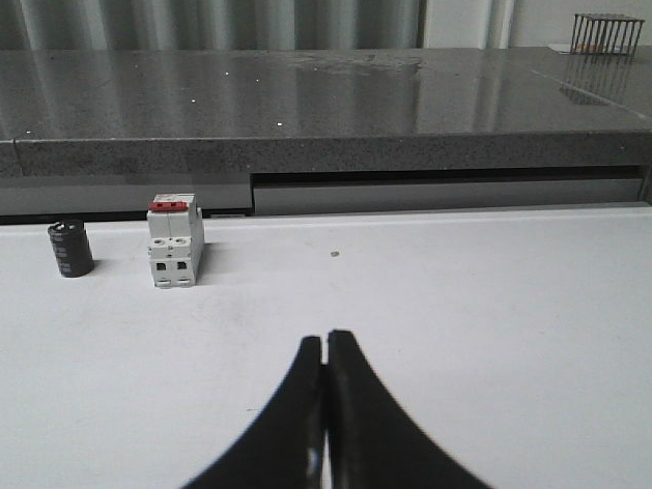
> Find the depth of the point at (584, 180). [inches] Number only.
23.5
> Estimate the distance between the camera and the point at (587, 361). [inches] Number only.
14.9
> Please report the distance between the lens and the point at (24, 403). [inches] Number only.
13.4
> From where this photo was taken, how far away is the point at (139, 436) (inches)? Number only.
12.5
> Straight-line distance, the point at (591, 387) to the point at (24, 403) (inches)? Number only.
15.0
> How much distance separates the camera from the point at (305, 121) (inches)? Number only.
23.0
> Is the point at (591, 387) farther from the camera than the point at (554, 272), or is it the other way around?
point at (554, 272)
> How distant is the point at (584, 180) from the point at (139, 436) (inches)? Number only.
21.0
